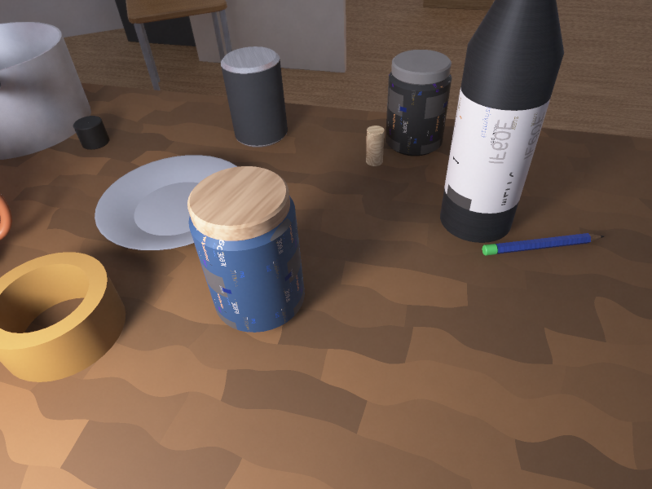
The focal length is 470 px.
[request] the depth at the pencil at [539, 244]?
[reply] about 18.7 inches
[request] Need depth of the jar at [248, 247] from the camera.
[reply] about 13.7 inches
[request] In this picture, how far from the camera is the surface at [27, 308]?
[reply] about 17.1 inches
